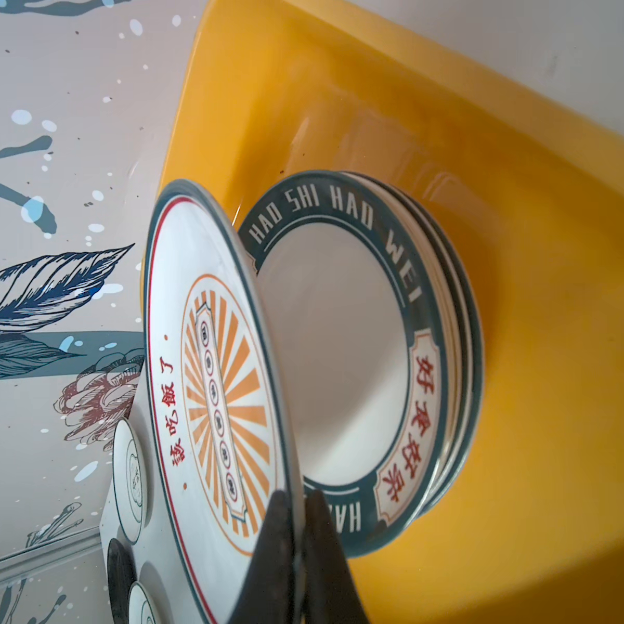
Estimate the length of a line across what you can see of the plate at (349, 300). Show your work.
Real span ≈ 15.3 cm
Edge pixels: (314, 171), (405, 527)
Span in the image = sqrt((405 - 314)^2 + (527 - 171)^2) = 367 px
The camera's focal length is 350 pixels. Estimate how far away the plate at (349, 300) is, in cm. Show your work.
Distance = focal length * real span / span in the image = 350 * 15.3 / 367 = 14.6 cm
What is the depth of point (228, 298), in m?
0.138
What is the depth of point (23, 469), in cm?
60.9
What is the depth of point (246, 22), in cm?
20.5
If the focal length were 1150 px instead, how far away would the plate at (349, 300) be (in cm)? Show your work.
Distance = focal length * real span / span in the image = 1150 * 15.3 / 367 = 47.9 cm
